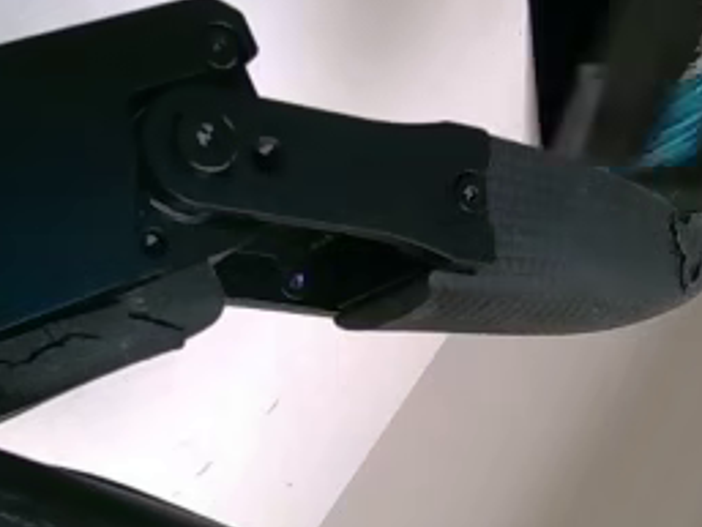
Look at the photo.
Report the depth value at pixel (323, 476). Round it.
0.69m
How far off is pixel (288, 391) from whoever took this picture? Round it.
0.56m
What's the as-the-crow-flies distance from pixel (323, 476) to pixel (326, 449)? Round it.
0.03m
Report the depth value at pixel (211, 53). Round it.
0.09m
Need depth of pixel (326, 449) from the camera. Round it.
0.67m
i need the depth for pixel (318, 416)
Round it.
0.62m
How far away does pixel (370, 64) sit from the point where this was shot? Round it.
0.45m
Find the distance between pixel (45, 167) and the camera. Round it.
0.08m
